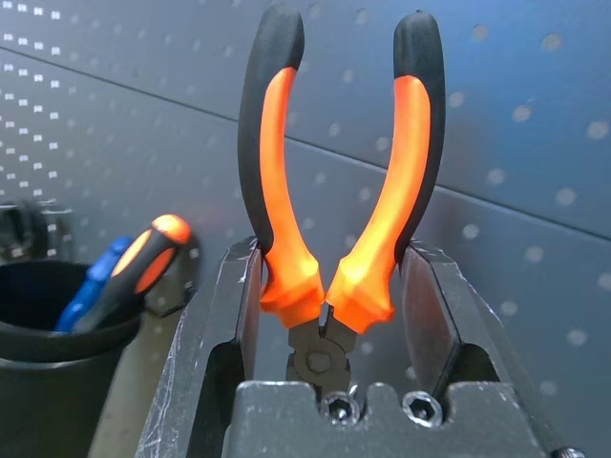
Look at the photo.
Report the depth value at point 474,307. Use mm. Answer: About 97 millimeters
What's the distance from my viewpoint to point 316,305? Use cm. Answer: About 13.1 centimeters
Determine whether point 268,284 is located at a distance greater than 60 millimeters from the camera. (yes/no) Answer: Yes
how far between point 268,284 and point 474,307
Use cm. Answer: About 6.4 centimeters
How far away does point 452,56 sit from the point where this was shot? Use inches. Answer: About 6.0 inches
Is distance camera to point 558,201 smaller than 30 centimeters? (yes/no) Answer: Yes
